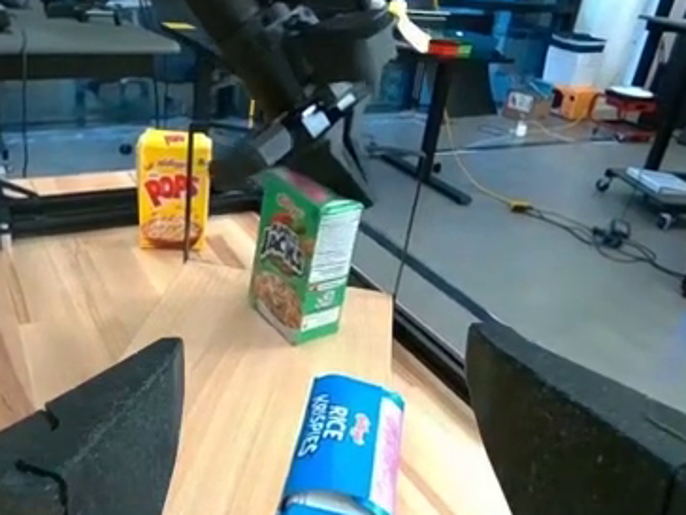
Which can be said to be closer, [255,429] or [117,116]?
[255,429]

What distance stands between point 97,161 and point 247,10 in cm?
302.8

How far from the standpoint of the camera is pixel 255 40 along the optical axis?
0.395m

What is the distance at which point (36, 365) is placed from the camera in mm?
477

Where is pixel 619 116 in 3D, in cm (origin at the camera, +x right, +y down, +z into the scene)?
(234.4, -121.8, 551.7)

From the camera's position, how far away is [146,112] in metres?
3.773

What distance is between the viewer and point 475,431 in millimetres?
491

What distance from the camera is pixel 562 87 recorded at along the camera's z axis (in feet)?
18.278

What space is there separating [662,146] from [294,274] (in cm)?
407.5

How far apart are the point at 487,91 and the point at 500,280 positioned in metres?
2.935

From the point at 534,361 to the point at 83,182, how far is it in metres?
0.830

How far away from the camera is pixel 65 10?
1.221 m

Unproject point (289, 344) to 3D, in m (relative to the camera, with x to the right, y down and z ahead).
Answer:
(-0.043, 0.068, 0.481)

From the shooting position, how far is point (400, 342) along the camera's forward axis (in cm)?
58.2

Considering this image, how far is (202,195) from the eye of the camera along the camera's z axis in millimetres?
666

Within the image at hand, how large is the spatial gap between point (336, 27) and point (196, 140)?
288 millimetres

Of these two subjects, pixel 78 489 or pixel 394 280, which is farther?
pixel 394 280

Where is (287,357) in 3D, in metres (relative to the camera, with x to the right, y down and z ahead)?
(-0.043, 0.075, 0.463)

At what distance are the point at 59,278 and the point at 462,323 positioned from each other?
1.924 meters

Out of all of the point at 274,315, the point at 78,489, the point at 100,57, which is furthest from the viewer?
the point at 100,57

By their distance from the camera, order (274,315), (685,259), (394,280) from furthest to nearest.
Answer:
(685,259) → (394,280) → (274,315)

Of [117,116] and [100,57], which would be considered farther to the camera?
[117,116]

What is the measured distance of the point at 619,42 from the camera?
525.5 cm
